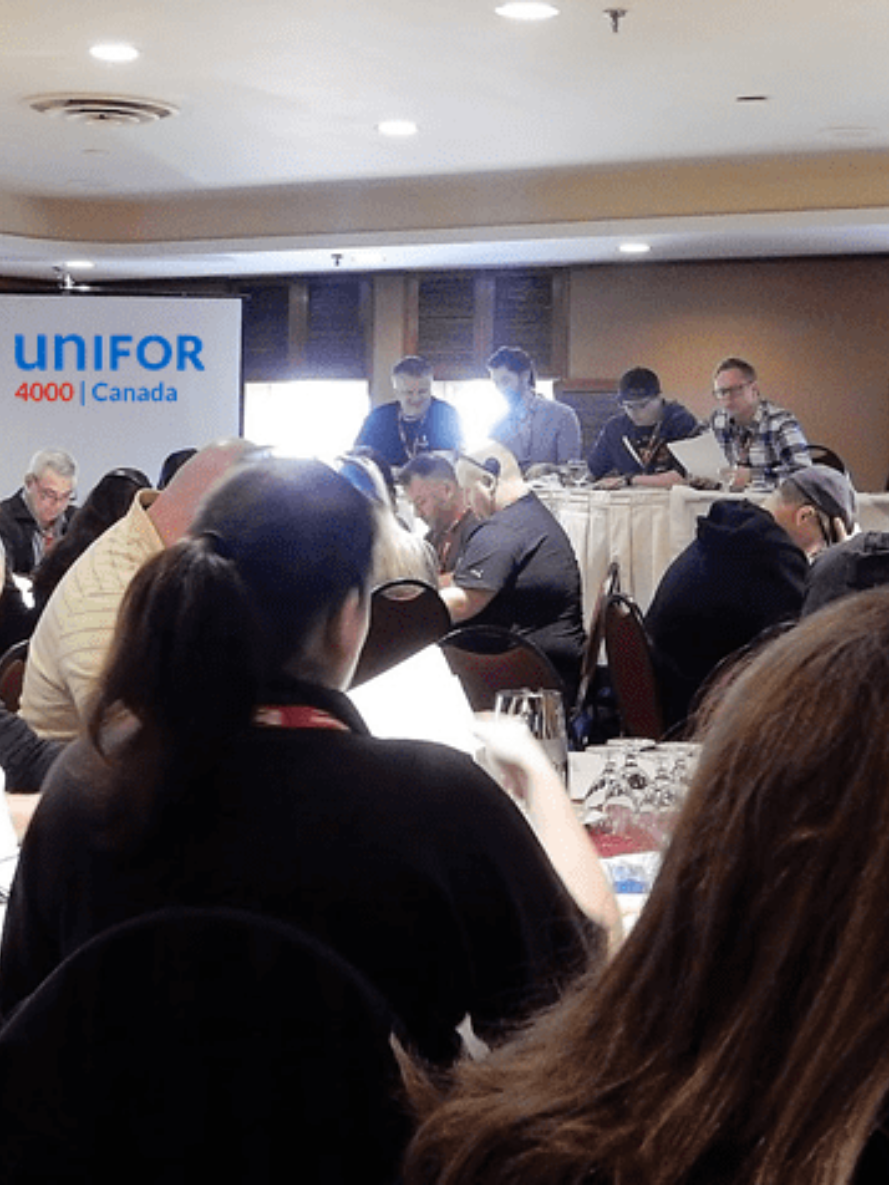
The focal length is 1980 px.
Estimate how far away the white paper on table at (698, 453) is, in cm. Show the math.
Edges: (698, 434), (719, 480)
Actual span ≈ 22.4 cm
Span in the image = √((719 - 698)² + (480 - 434)²) = 51 px
Distance from the camera = focal length × actual span / span in the image = 1980 × 22.4 / 51 = 869.6 cm
